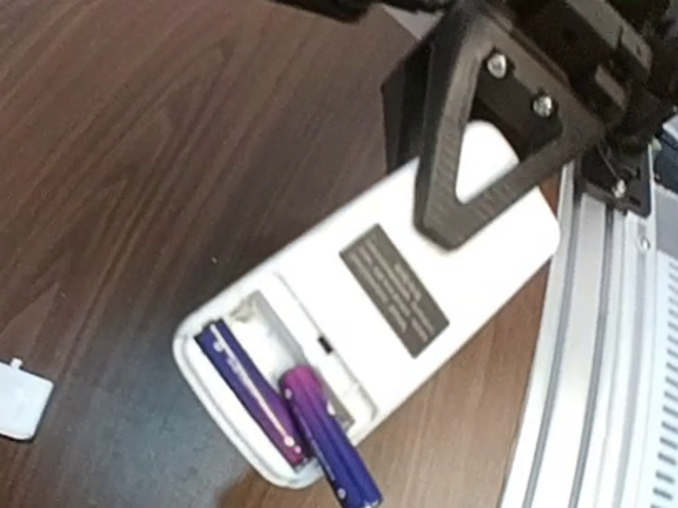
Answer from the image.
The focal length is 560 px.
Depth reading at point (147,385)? 267 millimeters
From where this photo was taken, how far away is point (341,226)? 155 millimeters
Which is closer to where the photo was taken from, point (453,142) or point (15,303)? point (453,142)
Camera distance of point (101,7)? 417 millimeters
